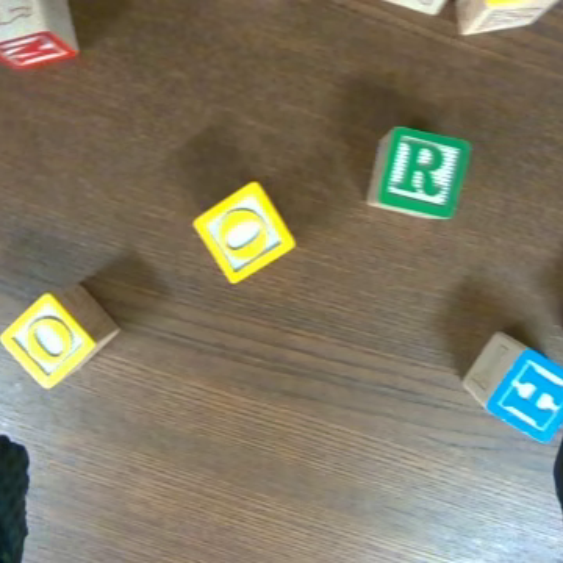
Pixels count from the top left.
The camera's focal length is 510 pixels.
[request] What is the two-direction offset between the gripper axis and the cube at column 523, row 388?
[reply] right: 0.100 meters; down: 0.055 meters
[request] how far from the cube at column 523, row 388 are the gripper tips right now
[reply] 0.147 meters
